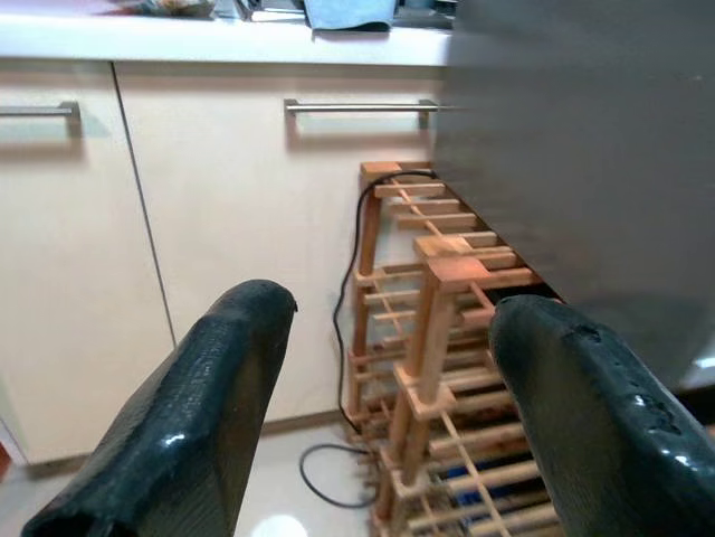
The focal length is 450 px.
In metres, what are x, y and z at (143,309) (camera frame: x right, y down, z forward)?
(-0.315, 0.069, 0.672)

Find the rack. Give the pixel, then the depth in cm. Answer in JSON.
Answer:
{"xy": [436, 324], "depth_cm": 45.2}

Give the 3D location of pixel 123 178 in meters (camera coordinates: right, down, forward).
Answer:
(-0.288, -0.105, 0.560)

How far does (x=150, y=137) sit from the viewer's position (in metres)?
0.54

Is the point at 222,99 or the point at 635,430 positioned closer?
the point at 635,430

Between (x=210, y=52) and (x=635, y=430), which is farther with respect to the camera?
(x=210, y=52)

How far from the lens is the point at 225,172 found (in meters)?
0.58

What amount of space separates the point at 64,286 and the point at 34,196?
0.14 metres

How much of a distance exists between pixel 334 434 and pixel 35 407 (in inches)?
21.26

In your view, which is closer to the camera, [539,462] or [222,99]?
[539,462]

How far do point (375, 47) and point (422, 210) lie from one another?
200 mm

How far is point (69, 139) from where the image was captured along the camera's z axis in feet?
1.71

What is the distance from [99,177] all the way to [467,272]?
1.485 ft

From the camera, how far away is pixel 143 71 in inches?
19.63

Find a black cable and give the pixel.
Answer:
(302, 470)

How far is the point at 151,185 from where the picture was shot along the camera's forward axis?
573 mm

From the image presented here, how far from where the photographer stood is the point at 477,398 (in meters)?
0.51

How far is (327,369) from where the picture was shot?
0.85 meters

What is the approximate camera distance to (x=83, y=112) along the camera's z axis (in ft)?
1.67
